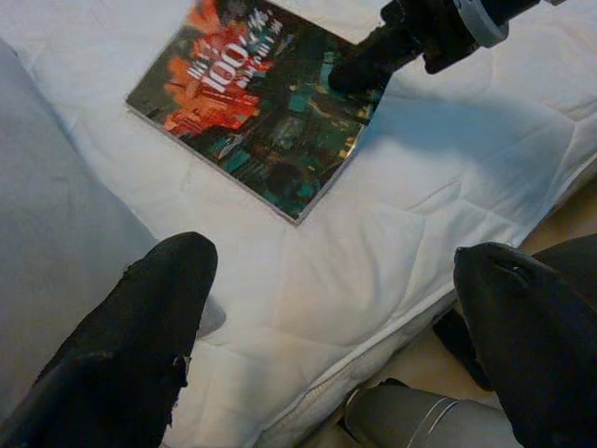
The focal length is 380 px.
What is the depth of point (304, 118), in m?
0.335
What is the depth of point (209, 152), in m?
0.344
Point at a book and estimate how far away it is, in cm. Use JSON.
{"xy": [237, 89], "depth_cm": 35.2}
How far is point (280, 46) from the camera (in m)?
0.351
